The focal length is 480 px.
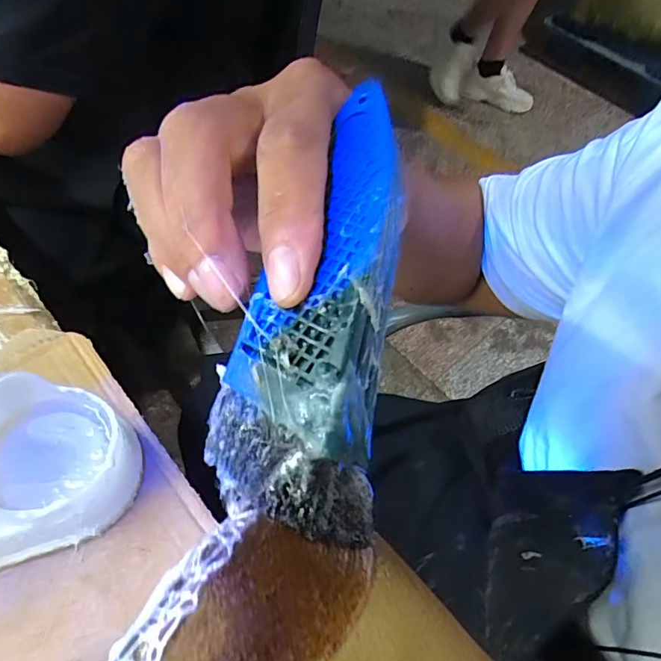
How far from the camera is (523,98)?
6.968 feet

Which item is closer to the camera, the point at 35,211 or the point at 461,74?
the point at 35,211

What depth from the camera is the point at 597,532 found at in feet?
0.770

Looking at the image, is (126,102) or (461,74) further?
(461,74)

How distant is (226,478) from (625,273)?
243mm

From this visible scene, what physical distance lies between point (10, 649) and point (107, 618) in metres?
0.054

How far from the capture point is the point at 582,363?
27.1 cm

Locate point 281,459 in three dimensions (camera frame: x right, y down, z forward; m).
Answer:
(-0.010, 0.026, 0.098)

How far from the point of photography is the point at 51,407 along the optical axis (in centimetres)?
33.4

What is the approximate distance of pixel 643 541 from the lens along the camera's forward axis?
241mm

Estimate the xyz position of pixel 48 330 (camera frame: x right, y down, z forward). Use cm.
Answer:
(-24.2, 0.0, 41.7)

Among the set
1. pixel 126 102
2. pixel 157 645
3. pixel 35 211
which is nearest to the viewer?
pixel 157 645

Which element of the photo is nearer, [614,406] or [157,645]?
[157,645]

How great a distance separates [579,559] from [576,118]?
237.6cm

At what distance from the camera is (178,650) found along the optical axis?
0.075 m

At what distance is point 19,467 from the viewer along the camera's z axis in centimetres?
31.3

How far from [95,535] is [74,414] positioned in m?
0.083

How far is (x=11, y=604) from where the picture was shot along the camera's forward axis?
0.301 meters

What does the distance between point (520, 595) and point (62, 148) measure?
65.1 cm

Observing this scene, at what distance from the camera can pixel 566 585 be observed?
0.239 m

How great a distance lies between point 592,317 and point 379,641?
241mm

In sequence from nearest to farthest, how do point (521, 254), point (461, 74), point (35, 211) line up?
1. point (521, 254)
2. point (35, 211)
3. point (461, 74)

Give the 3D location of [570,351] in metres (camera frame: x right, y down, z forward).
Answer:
(0.139, 0.012, 0.281)
